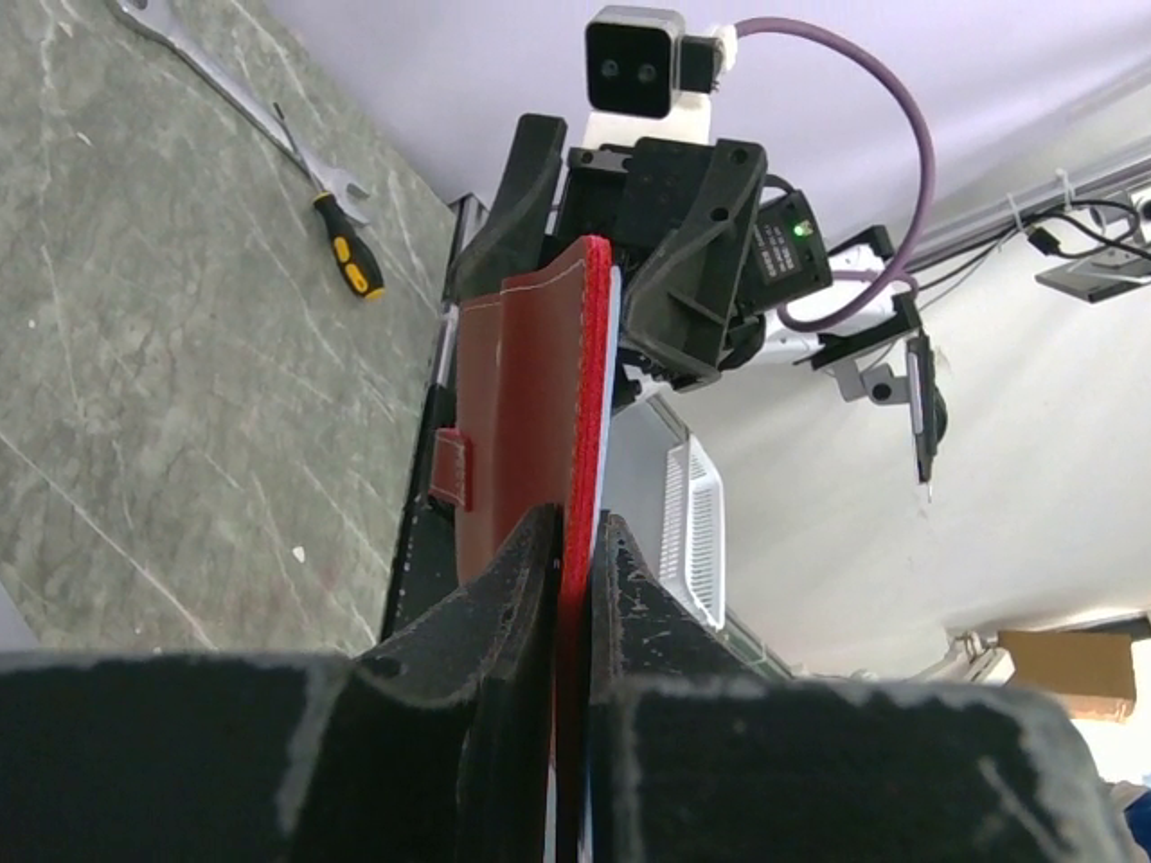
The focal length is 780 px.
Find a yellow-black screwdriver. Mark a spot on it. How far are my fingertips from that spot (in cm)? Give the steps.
Where the fingertips would meet: pixel (581, 527), depth ≈ 14.9 cm
Yellow-black screwdriver: pixel (353, 252), depth ≈ 58.6 cm
Forward = object depth − fingertip depth = 58.6 − 14.9 = 43.7 cm
Right of the fingertips ≈ -19.0 cm
Down from the fingertips ≈ -15.6 cm
Total distance = √(forward² + right² + down²) = √(43.7² + (-19.0)² + (-15.6)²) = 50.1 cm
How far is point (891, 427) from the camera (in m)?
1.466
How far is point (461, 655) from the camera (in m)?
0.079
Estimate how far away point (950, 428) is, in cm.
147.7
